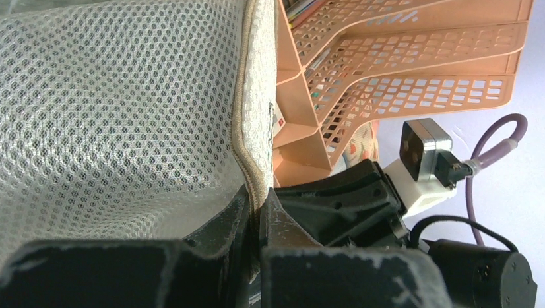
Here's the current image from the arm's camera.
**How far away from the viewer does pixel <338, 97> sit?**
39 cm

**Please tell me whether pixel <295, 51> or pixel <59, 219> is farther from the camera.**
pixel <295, 51>

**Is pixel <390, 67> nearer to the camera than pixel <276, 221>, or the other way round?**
pixel <276, 221>

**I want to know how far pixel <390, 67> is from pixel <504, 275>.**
29 cm

